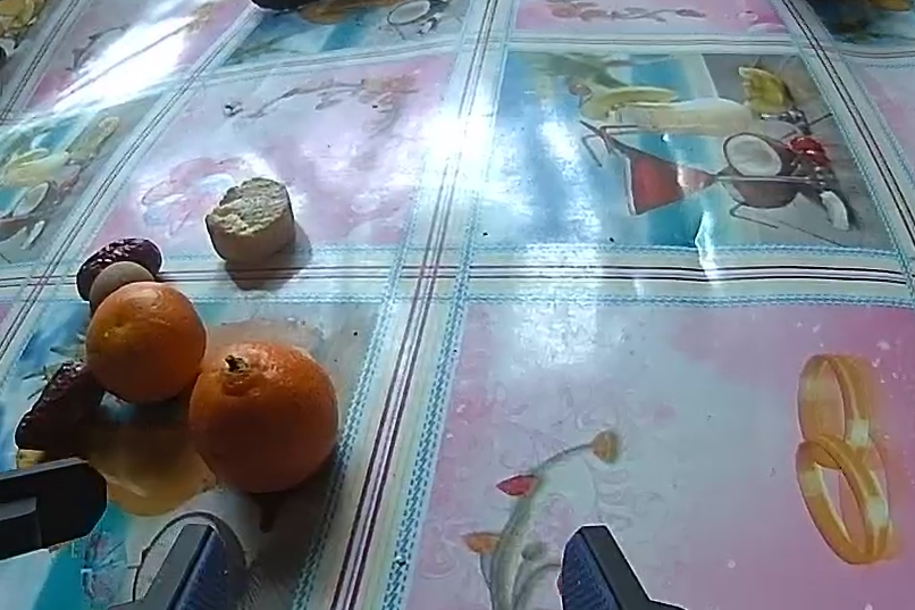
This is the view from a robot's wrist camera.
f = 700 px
- In a per-half count of items, which half's total, left or right, does the orange seen at <262, 401> not add to?
[A] right
[B] left
- A
- If the arm reached for the image centre instead of the orange seen at <262, 401>, which way would it need to shift to reach the orange seen at <262, 401>, right or left?
[A] left
[B] right
- A
